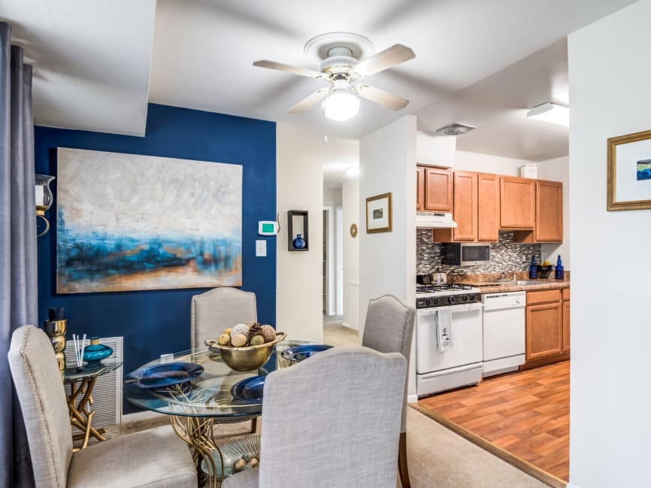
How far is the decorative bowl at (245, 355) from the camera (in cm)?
184.9
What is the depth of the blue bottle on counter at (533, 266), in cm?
546.9
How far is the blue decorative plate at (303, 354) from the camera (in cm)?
217.8
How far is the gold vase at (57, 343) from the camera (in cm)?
216.0
